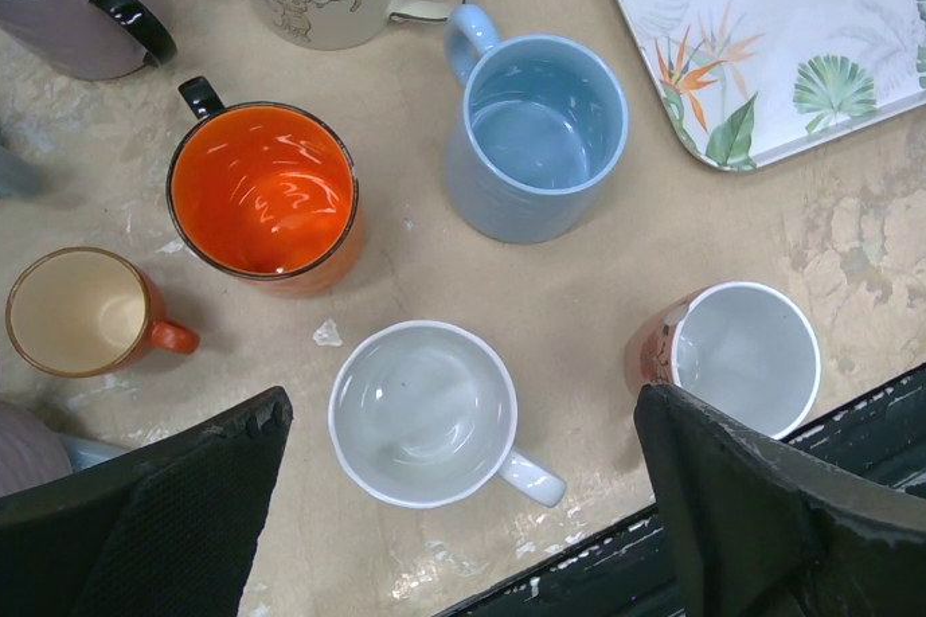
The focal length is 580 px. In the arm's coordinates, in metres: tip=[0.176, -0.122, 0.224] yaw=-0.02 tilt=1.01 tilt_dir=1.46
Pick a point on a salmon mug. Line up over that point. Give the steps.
Salmon mug: at (88, 321)
Where the gripper would land: (439, 399)
Offset right in the picture ≈ -0.188 m
Offset up in the picture ≈ 0.038 m
Picture right, in the arm's axes = (cos(yaw), sin(yaw)) = (cos(-0.02), sin(-0.02)) = (1.000, -0.020)
Picture up, in the arm's axes = (-sin(yaw), cos(yaw)) = (0.020, 1.000)
Move = offset right · picture right + offset up · picture up = -0.188 · (1.000, -0.020) + 0.038 · (0.020, 1.000) = (-0.187, 0.042) m
Goal = tip + move = (0.176, -0.122) + (-0.187, 0.042) = (-0.011, -0.080) m
Length of the move = √((-0.187)² + 0.042²) = 0.192 m
Lined up before the move (within 0.02 m)? 0.192 ≥ 0.02, so no
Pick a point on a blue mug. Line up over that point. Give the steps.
Blue mug: at (538, 136)
Where the gripper would land: (439, 399)
Offset right in the picture ≈ 0.061 m
Offset up in the picture ≈ 0.172 m
Picture right, in the arm's axes = (cos(yaw), sin(yaw)) = (cos(-0.02), sin(-0.02)) = (1.000, -0.020)
Picture up, in the arm's axes = (-sin(yaw), cos(yaw)) = (0.020, 1.000)
Move = offset right · picture right + offset up · picture up = 0.061 · (1.000, -0.020) + 0.172 · (0.020, 1.000) = (0.064, 0.171) m
Goal = tip + move = (0.176, -0.122) + (0.064, 0.171) = (0.240, 0.049) m
Length of the move = √(0.064² + 0.171²) = 0.183 m
Lined up before the move (within 0.02 m)? 0.183 ≥ 0.02, so no
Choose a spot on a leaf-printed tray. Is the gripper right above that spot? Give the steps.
Leaf-printed tray: at (792, 55)
Where the gripper would land: (439, 399)
Offset right in the picture ≈ 0.255 m
Offset up in the picture ≈ 0.252 m
Picture right, in the arm's axes = (cos(yaw), sin(yaw)) = (cos(-0.02), sin(-0.02)) = (1.000, -0.020)
Picture up, in the arm's axes = (-sin(yaw), cos(yaw)) = (0.020, 1.000)
Move = offset right · picture right + offset up · picture up = 0.255 · (1.000, -0.020) + 0.252 · (0.020, 1.000) = (0.260, 0.247) m
Goal = tip + move = (0.176, -0.122) + (0.260, 0.247) = (0.436, 0.125) m
Length of the move = √(0.260² + 0.247²) = 0.359 m
Lined up (within 0.02 m)? 0.359 ≥ 0.02, so no
